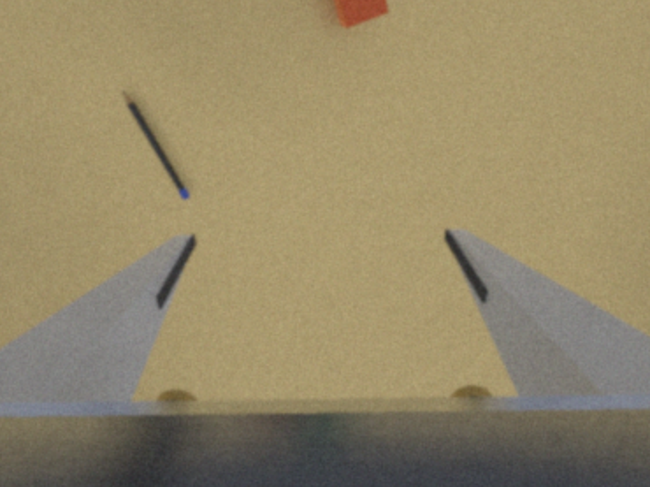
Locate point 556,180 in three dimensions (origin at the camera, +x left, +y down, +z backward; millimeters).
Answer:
(-249, -72, -399)

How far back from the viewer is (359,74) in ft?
1.041

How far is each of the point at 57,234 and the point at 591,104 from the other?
1.839ft

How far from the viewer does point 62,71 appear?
0.291m

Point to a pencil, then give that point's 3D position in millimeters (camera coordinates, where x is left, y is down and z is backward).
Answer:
[155,146], at (159, -92, -329)

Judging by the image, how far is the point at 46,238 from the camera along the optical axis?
1.247ft

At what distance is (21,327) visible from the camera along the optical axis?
446 mm

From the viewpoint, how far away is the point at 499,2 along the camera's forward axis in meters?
0.296

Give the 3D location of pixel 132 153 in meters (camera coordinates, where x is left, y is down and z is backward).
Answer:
(0.186, -0.088, -0.338)

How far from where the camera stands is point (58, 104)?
0.306 metres

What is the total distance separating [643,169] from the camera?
402 millimetres

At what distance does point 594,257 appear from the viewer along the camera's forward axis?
0.467 metres
